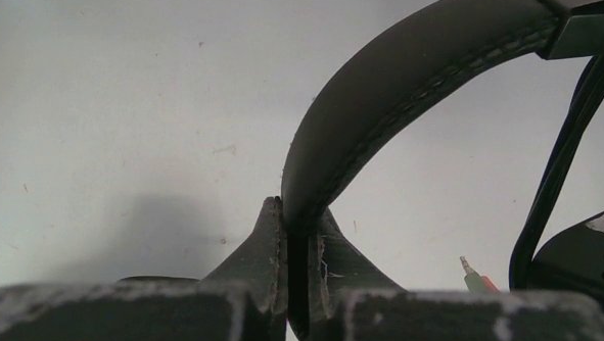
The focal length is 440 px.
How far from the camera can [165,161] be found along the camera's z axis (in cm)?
33.6

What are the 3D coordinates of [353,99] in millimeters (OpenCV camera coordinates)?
(11, -16, 97)

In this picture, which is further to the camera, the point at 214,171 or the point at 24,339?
the point at 214,171

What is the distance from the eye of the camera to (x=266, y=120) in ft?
1.176

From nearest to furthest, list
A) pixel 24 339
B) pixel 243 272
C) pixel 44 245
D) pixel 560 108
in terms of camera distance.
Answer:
pixel 24 339
pixel 243 272
pixel 44 245
pixel 560 108

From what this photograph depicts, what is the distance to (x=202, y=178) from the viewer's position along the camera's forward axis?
0.339 metres

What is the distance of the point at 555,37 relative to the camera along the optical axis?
85 millimetres

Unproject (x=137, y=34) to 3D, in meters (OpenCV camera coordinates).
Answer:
(-0.133, -0.110, 0.351)

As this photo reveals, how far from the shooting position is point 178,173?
336mm

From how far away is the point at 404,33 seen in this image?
0.097m

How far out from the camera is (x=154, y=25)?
0.355 meters

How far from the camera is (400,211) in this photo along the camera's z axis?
0.366 meters

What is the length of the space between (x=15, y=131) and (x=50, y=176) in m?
0.042

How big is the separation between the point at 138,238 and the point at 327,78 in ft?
0.652

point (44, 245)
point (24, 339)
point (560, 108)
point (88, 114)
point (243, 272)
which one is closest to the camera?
point (24, 339)

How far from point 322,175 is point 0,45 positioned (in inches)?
13.37

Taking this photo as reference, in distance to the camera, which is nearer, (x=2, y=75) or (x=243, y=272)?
(x=243, y=272)

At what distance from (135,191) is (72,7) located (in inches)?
6.19

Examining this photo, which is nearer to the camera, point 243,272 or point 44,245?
point 243,272

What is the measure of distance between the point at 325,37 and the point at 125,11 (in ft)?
0.550

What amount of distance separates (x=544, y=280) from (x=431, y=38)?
0.139 meters

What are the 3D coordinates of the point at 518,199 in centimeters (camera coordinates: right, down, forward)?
(19.4, 2.6, 39.1)

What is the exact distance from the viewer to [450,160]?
1.261 feet
